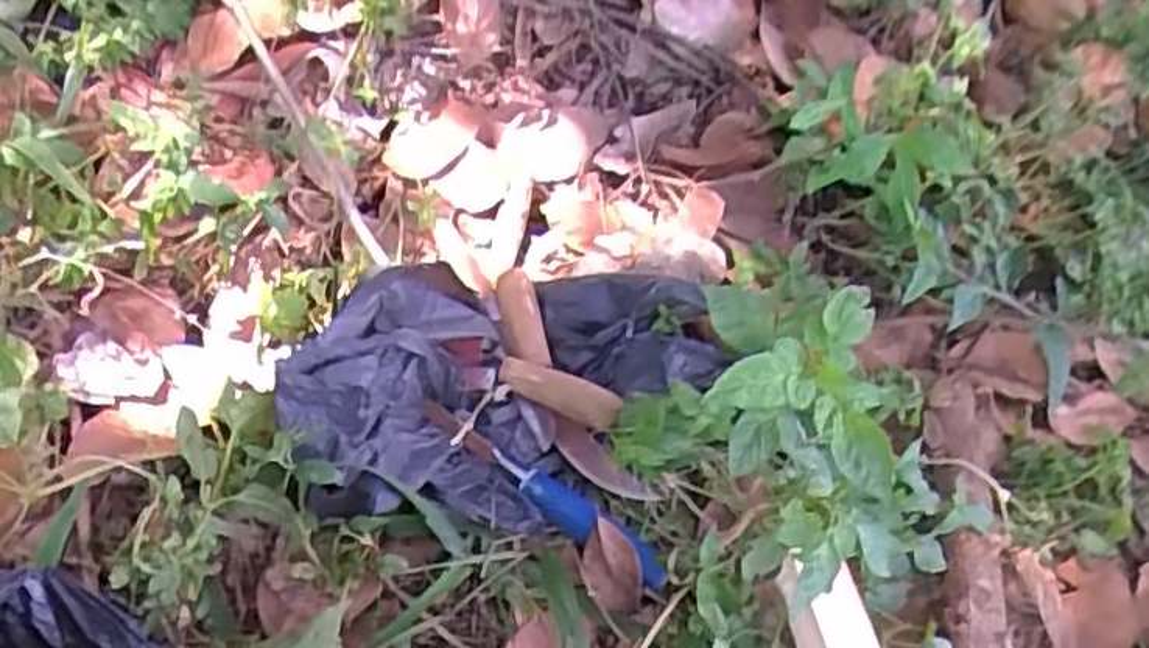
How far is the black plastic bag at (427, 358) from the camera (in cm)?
64.4
